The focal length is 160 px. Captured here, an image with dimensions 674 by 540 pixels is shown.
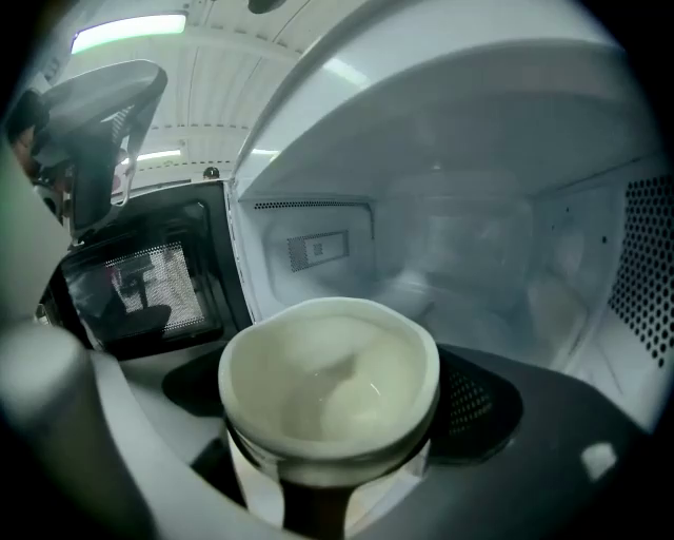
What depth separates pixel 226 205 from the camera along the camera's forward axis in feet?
0.522

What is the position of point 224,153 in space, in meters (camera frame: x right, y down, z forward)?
(-2.687, -2.728, 2.880)

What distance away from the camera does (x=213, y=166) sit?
125.50 inches

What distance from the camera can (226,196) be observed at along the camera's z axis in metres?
0.156

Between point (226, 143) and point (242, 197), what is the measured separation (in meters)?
4.077

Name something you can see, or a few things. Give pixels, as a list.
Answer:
- door (136,285)
- cup (329,385)

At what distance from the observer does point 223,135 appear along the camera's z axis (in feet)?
6.824

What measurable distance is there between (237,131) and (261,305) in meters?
3.703

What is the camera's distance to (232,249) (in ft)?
0.586

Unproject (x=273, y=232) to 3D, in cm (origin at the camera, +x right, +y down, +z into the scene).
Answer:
(-9.0, -4.8, 21.5)

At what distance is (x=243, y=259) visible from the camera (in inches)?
7.31

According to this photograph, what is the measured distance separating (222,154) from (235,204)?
4.636 metres

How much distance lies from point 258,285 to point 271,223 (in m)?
0.089

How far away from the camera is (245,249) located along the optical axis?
185 millimetres

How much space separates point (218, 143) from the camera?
239.3 centimetres
